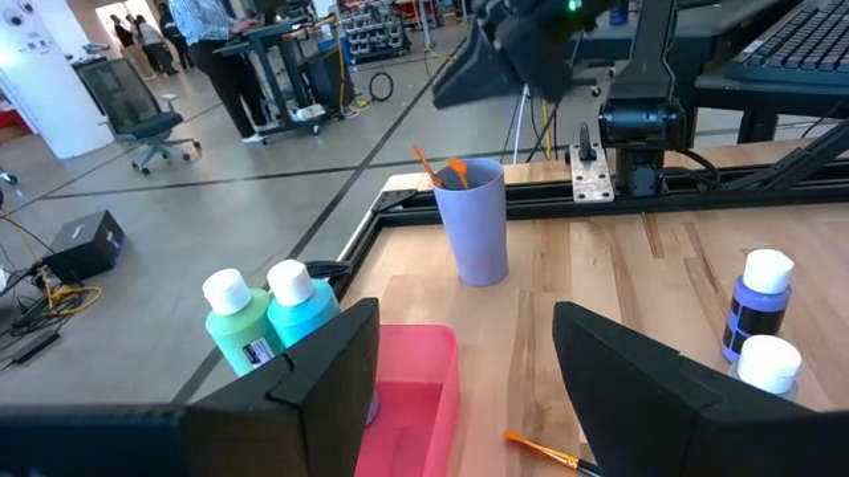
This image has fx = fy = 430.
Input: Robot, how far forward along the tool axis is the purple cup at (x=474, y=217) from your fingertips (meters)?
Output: About 0.328 m
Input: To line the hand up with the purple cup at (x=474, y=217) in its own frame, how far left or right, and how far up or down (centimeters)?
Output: Right by 3.6 cm, then down by 7.2 cm
